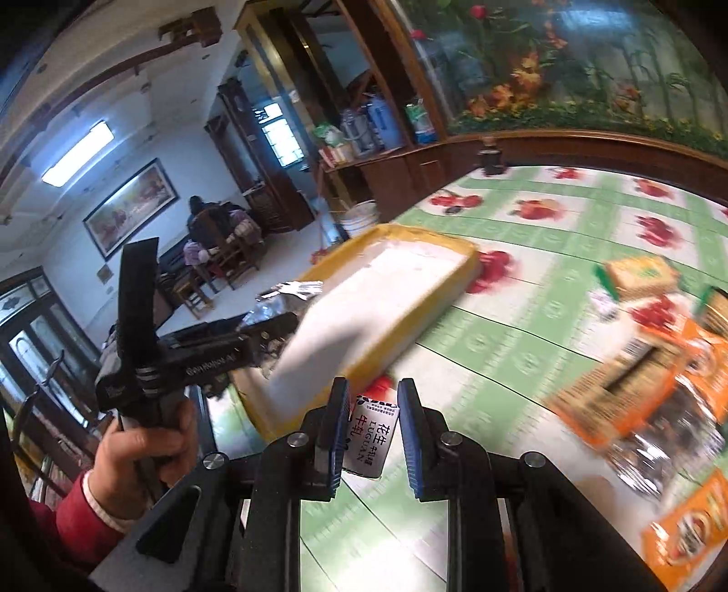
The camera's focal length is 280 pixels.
the spot at pixel (336, 518) camera distance - 16 cm
estimated depth of the spot at pixel (377, 354) - 24 cm
dist the spot at pixel (377, 354) to the spot at pixel (563, 152) - 124 cm
far object the spot at pixel (563, 152) vs the spot at pixel (534, 167) - the spot at pixel (563, 152)
lens-to-spot at pixel (226, 186) distance - 417 cm
direct distance the spot at pixel (512, 258)–the spot at pixel (226, 186) - 525 cm
sensor-to-spot at pixel (592, 207) distance - 31 cm
